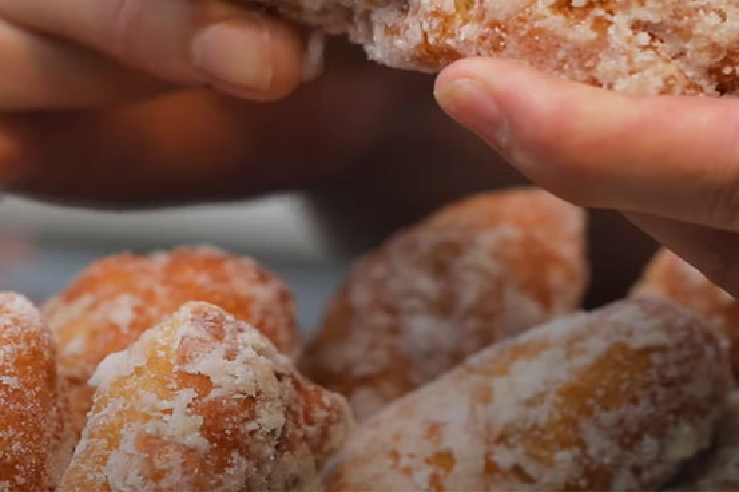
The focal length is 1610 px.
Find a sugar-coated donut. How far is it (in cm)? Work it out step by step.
Location: (448, 293)
Edges: (309, 376), (581, 213)
Span in the image = √((581 - 309)² + (376 - 213)²) = 317 px
Real span ≈ 6.6 cm
Distance from the camera = focal length × real span / span in the image = 1610 × 6.6 / 317 = 33.5 cm
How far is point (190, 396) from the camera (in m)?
0.226
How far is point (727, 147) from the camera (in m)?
0.197
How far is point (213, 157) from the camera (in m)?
0.422
